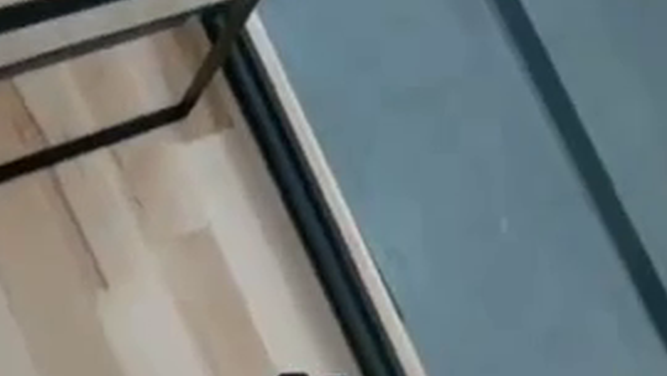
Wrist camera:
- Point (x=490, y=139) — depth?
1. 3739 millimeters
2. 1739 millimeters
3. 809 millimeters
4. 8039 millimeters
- 2
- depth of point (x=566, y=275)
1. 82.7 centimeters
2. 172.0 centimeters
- 2
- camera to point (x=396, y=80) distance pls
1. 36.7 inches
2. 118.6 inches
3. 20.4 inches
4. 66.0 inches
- 4
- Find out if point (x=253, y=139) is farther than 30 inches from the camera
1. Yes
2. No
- 2
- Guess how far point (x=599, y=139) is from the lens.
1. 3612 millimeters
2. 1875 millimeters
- 2
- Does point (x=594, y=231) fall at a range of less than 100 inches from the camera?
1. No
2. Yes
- 2
